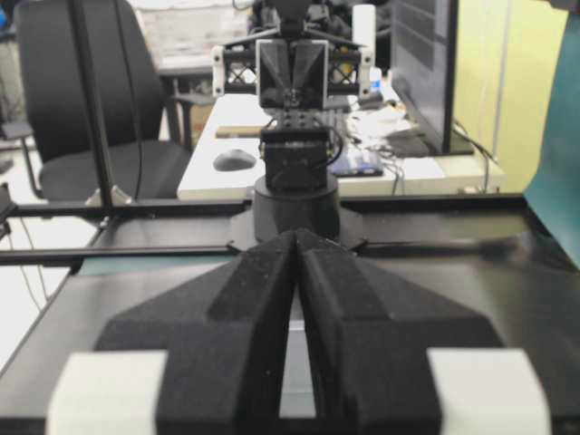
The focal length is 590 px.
distance from camera to point (73, 130)?
2077 mm
Is point (575, 400) or point (561, 185) the nearer one?
point (575, 400)
Could you estimate how far point (285, 163) is from the camera?
747 mm
Point (318, 165) is how far from the camera?
748 mm
